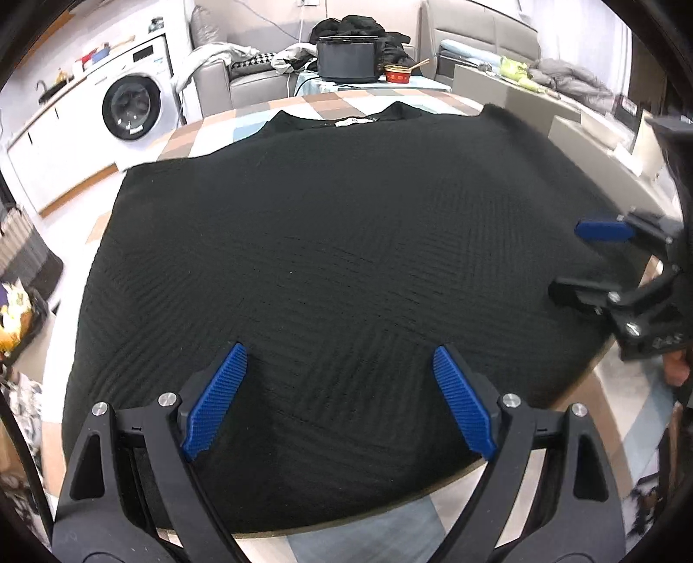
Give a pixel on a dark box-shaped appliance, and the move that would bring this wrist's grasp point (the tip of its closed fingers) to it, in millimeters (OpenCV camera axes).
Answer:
[347,59], offset (39, -925, 709)

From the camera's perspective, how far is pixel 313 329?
0.127 m

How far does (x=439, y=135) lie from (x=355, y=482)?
1.053ft

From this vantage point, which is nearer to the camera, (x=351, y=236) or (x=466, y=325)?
(x=466, y=325)

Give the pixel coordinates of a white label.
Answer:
(351, 121)

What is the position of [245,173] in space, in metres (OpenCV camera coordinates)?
(-0.083, -0.091, 0.220)

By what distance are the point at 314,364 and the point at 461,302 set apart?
0.084 meters

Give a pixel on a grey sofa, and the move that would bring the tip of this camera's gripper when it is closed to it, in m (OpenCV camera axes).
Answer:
(225, 74), offset (-0.692, -1.271, 1.065)

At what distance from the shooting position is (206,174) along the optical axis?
0.735 feet

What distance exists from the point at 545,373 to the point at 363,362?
0.329 feet

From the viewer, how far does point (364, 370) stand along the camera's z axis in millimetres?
114

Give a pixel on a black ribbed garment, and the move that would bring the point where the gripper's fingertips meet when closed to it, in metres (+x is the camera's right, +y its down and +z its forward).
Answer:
[329, 260], offset (-0.004, -0.043, 0.023)

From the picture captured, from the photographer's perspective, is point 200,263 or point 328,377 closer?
point 328,377

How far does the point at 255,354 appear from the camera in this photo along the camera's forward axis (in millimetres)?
119

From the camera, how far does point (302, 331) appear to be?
0.127 metres

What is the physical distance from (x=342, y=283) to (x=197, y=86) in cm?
177.7

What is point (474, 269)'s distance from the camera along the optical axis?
14.7 centimetres

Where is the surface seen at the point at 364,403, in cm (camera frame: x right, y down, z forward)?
(1.1, 5.6, 10.4)

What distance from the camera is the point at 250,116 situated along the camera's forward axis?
0.383 m

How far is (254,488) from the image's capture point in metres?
0.079

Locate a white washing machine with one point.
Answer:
[130,106]

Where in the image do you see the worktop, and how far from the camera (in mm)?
(204, 130), 367 mm

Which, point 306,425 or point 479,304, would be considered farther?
point 479,304
